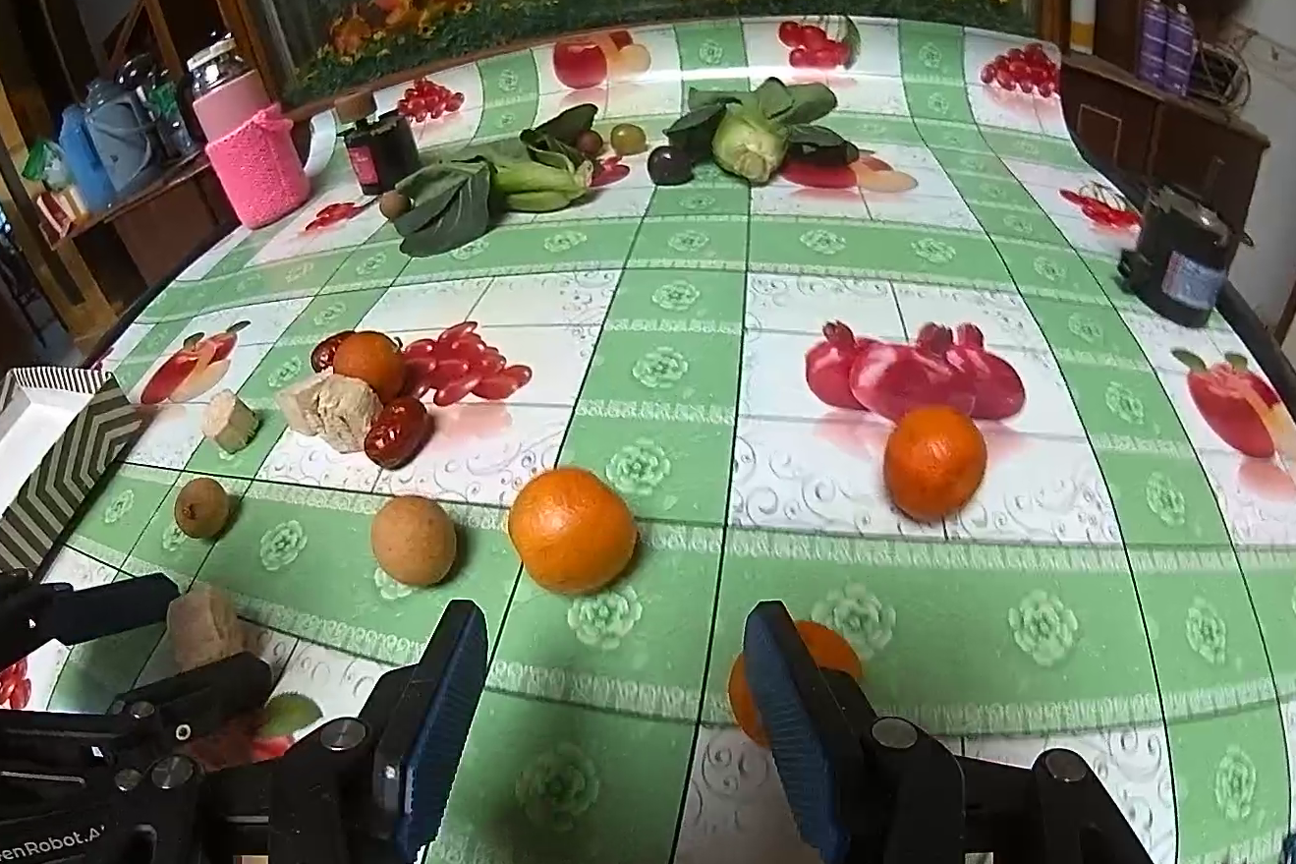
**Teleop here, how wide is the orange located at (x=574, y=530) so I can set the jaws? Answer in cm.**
~3.1 cm

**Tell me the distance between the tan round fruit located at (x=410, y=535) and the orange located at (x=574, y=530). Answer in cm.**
~5.2 cm

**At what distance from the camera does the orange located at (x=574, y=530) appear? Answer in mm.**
~152 mm

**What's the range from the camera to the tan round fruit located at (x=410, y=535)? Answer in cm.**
~16.9 cm

